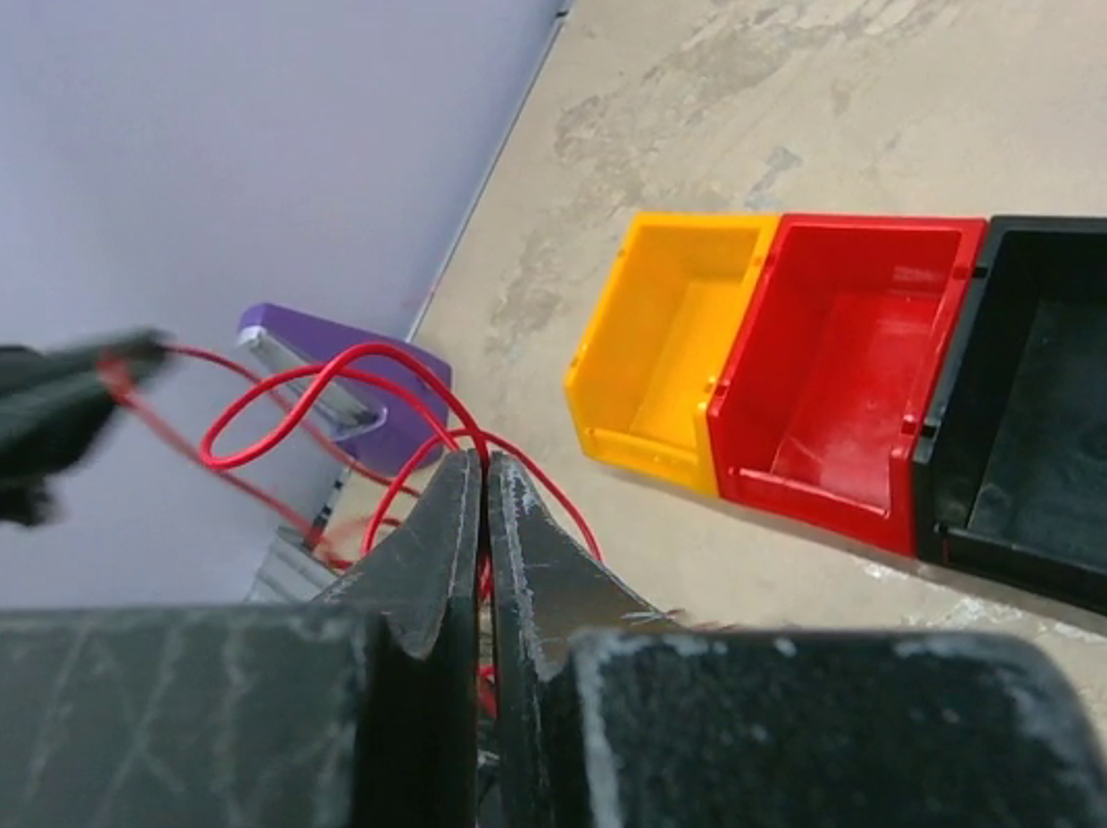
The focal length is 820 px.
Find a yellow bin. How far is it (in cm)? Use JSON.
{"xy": [665, 324], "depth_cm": 63.2}
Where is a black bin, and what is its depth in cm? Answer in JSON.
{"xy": [1029, 449], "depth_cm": 43.8}
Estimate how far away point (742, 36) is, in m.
0.721
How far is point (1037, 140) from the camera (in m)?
0.505
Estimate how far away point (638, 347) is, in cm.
61.7
